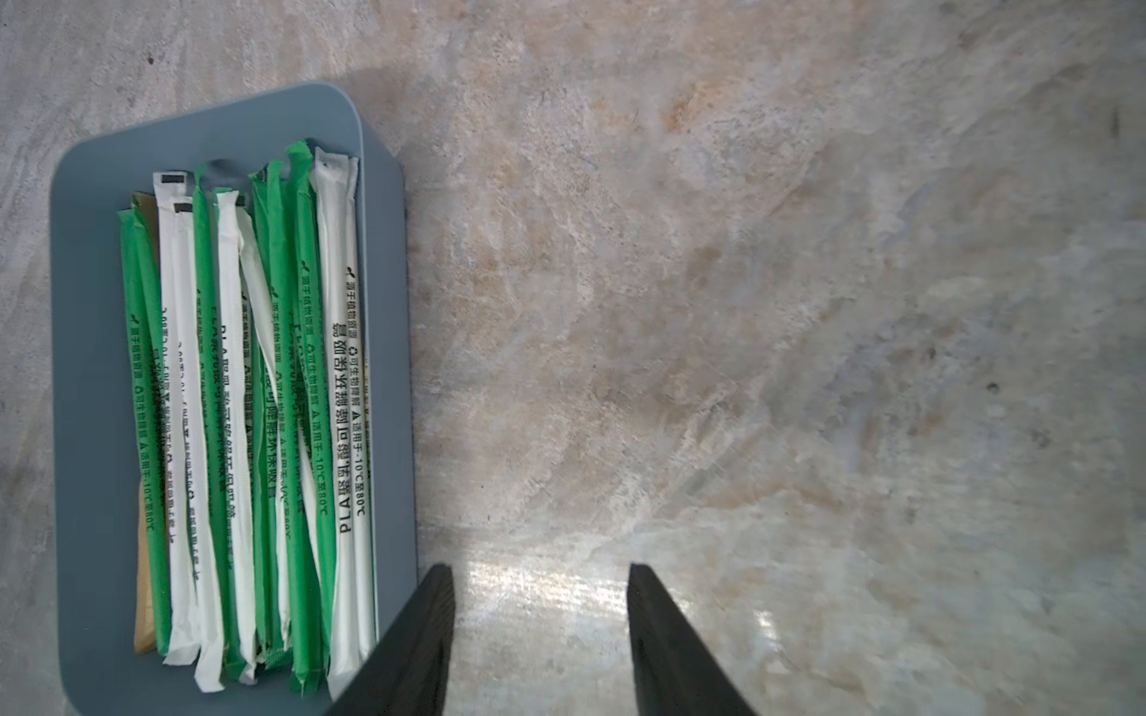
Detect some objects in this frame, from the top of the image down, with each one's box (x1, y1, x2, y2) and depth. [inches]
gray plastic bin: [50, 82, 417, 716]; 8.6 in
green wrapped straw: [284, 141, 335, 645]; 7.5 in
green wrapped straw: [250, 172, 291, 669]; 8.1 in
green wrapped straw: [119, 208, 171, 656]; 8.9 in

